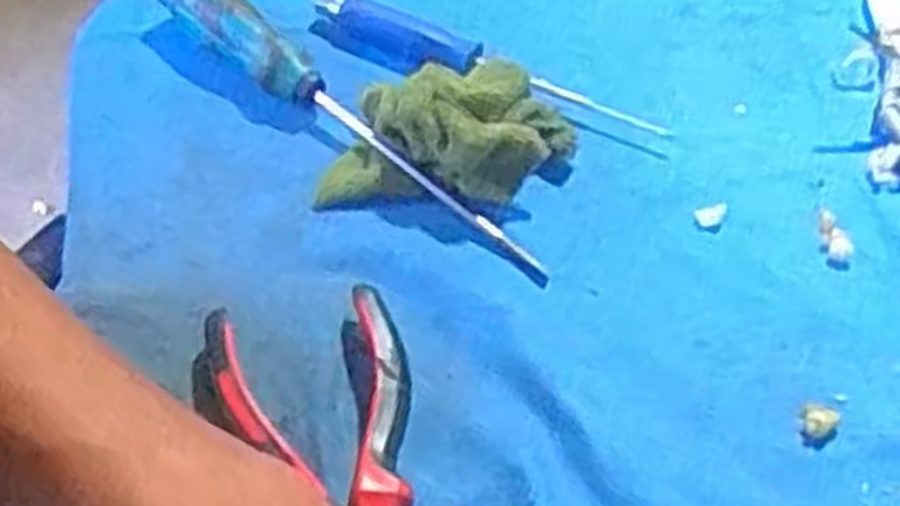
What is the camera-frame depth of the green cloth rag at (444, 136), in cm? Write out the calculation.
Edge pixels: (327, 167), (570, 172)
Actual size across the view ≈ 11.3 cm
Size in the image = √((570 − 327)² + (172 − 167)²) = 243 px
Focal length ≈ 1180 px
Depth = focal length × actual size ÷ size in the image = 1180 × 11.3 ÷ 243 = 54.9 cm
